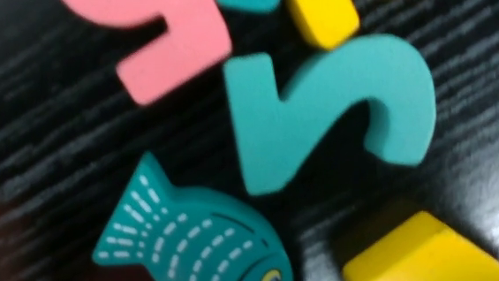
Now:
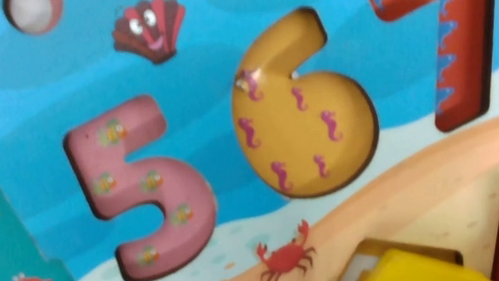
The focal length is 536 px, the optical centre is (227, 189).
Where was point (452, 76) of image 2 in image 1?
out of view
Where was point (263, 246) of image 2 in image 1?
out of view
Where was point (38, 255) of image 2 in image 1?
out of view
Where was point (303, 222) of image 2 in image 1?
out of view
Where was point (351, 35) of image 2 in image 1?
out of view
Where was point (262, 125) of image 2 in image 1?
out of view
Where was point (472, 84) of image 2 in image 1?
out of view
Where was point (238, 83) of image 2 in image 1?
out of view
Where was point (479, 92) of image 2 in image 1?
out of view
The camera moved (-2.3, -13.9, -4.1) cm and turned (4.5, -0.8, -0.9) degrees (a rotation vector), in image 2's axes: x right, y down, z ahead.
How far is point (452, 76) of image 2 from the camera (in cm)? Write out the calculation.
Same point in image 1: out of view, so can't triangulate
Estimated depth ≈ 11.9 cm
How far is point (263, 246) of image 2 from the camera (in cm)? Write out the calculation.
Same point in image 1: out of view, so can't triangulate
Estimated depth ≈ 12.4 cm
